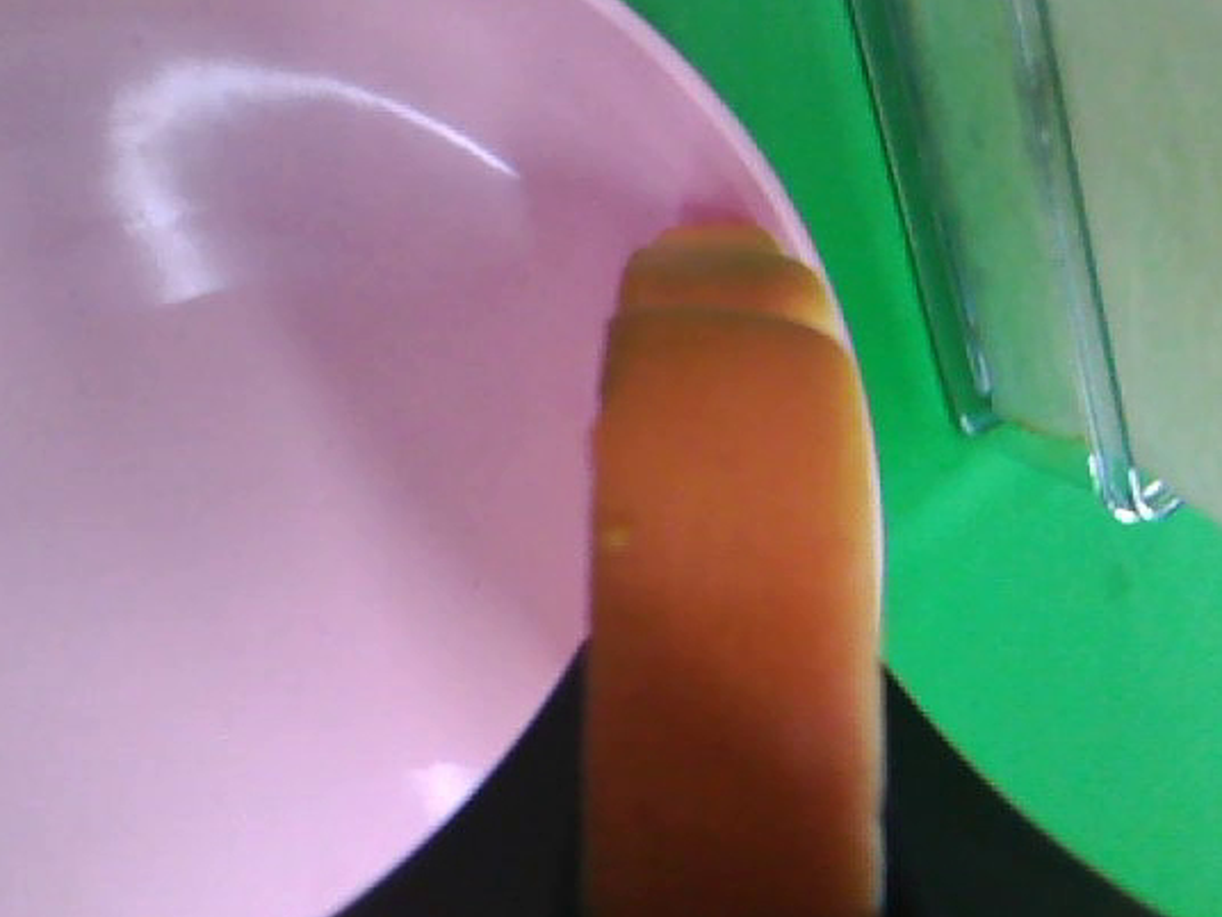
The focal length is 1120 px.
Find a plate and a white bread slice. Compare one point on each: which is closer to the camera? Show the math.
Plate: pixel (333, 176), depth ≈ 16.0 cm
White bread slice: pixel (732, 717), depth ≈ 7.3 cm
Depths: 7.3 < 16.0
Closer: white bread slice
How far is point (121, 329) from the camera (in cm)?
15.3
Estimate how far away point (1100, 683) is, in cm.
29.2
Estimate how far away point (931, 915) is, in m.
0.069
